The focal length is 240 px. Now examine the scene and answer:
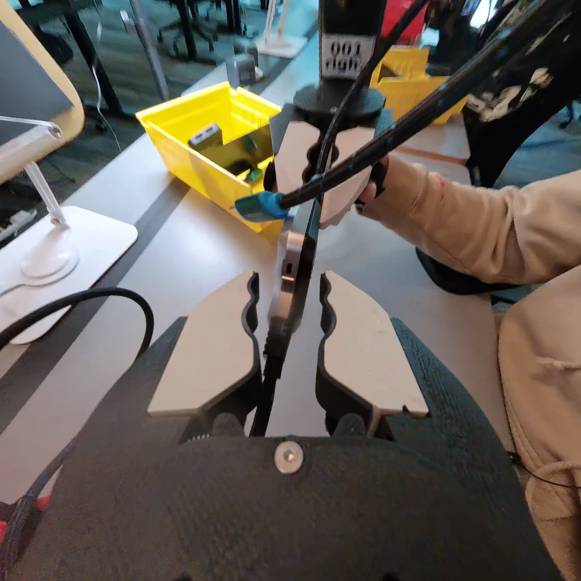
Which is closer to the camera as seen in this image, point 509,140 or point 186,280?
point 186,280

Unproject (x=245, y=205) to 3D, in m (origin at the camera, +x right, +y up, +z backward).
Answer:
(-0.024, 0.046, -0.132)

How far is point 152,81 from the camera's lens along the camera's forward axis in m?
2.322

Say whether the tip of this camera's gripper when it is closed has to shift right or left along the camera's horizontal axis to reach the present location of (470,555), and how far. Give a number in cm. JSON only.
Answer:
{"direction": "right", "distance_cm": 2.9}

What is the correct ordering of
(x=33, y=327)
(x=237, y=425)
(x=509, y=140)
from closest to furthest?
(x=237, y=425) < (x=33, y=327) < (x=509, y=140)

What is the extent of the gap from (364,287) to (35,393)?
1.466 ft

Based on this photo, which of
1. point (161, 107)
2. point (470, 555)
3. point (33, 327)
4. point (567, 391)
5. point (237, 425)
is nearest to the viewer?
point (470, 555)

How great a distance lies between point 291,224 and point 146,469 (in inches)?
4.04

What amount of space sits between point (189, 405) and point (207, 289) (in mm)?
325

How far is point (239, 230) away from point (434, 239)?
0.310 m

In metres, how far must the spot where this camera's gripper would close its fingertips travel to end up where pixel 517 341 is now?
0.354

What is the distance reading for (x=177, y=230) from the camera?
16.83 inches

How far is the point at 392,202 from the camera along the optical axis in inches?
12.46

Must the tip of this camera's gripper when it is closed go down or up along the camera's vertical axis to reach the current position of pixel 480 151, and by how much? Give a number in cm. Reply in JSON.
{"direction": "up", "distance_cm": 48.8}

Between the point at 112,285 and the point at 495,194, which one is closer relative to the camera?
the point at 495,194

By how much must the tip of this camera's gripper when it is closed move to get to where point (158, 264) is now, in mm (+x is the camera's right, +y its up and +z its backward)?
(-210, 32, -244)

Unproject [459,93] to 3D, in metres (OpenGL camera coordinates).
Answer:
(0.046, 0.054, -0.066)

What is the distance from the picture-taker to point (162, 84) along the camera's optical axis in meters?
0.617

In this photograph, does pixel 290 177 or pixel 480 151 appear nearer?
pixel 290 177

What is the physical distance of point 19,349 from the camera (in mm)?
308

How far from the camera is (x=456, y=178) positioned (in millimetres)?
556

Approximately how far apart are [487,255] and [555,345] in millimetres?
129

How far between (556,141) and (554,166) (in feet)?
1.510

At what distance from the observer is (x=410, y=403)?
6.4cm

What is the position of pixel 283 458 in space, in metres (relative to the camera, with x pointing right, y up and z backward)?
(-0.002, -0.036, -0.052)

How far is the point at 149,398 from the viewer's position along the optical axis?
0.064 meters

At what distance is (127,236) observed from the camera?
0.409 metres
